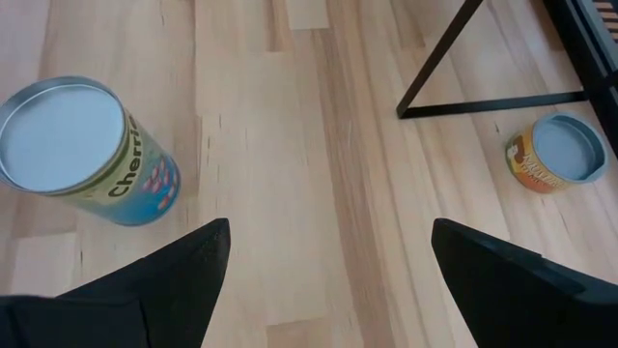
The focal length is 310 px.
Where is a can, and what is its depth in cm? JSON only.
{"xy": [82, 158], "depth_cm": 15.9}
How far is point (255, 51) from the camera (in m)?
0.302
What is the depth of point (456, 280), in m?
0.093
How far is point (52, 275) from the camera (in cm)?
22.6
